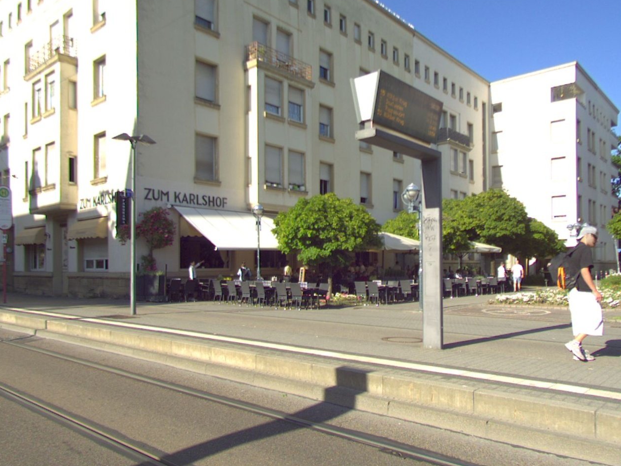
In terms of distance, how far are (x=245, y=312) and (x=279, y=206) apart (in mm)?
10682

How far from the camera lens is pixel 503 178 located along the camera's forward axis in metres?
46.8

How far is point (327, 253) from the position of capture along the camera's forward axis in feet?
61.4

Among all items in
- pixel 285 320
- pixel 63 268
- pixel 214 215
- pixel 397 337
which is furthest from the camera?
pixel 63 268

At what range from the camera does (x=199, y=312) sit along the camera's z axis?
14514 millimetres

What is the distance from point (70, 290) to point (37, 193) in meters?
4.98

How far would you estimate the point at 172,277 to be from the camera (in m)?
21.0

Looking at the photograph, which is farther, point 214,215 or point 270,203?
point 270,203

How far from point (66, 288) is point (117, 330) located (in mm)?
18281

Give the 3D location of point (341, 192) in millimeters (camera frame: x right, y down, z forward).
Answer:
(1933, -2395, 30284)

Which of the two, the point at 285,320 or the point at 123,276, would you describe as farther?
the point at 123,276

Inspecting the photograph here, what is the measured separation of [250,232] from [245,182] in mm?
3329

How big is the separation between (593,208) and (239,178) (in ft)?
127

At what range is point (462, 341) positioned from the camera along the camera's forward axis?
26.7 feet

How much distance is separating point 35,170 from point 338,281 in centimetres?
1647

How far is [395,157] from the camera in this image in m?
36.2

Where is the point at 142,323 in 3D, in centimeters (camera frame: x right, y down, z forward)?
(-375, 196, 1099)

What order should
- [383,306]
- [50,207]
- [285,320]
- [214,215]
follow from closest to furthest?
[285,320] → [383,306] → [214,215] → [50,207]

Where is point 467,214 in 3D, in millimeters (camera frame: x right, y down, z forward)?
(9878, -1107, 30960)

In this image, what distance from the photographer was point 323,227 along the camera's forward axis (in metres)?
17.9

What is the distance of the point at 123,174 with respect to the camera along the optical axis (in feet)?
68.6

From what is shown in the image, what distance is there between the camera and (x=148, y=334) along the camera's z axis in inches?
338
